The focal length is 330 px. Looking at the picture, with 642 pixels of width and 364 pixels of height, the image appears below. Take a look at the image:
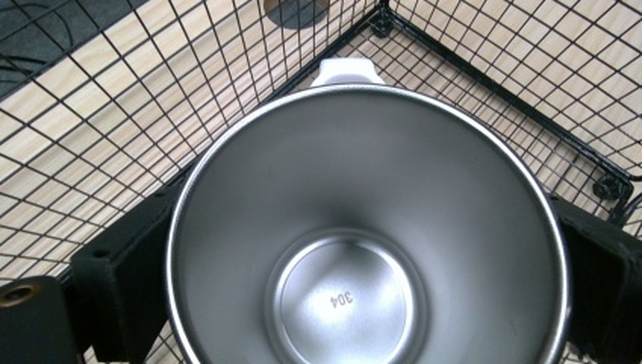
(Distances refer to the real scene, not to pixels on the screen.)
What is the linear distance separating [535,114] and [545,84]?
0.031 m

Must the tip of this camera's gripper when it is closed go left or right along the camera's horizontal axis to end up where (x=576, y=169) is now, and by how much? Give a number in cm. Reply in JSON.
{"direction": "right", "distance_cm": 15.3}

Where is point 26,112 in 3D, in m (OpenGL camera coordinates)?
(-0.197, 0.046, -0.219)

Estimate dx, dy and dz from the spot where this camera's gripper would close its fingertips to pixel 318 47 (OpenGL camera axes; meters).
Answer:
(-0.011, 0.103, -0.124)

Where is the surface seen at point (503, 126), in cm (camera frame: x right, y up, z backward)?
(12.3, 3.7, -21.8)

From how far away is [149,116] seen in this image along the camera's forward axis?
8.61 inches

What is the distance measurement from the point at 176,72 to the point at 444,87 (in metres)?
0.188

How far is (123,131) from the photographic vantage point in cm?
21.3

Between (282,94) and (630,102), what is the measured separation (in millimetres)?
244

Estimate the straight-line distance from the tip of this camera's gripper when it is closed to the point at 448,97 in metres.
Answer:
0.150

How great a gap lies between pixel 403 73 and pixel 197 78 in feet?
0.476

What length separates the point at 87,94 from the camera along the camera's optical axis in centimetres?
22.5

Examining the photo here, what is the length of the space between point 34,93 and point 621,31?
439 millimetres

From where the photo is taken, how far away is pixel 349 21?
0.228 metres

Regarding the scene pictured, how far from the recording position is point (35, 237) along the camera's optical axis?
189 millimetres

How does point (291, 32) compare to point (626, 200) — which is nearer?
point (626, 200)

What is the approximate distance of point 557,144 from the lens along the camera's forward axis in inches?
8.27

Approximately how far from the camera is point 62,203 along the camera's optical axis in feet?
0.642

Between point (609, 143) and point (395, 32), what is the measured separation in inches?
6.32

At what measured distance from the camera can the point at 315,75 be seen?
0.744 ft

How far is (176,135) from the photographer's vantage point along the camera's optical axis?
213 millimetres

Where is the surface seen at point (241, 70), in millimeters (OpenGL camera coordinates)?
(-55, 78, -232)
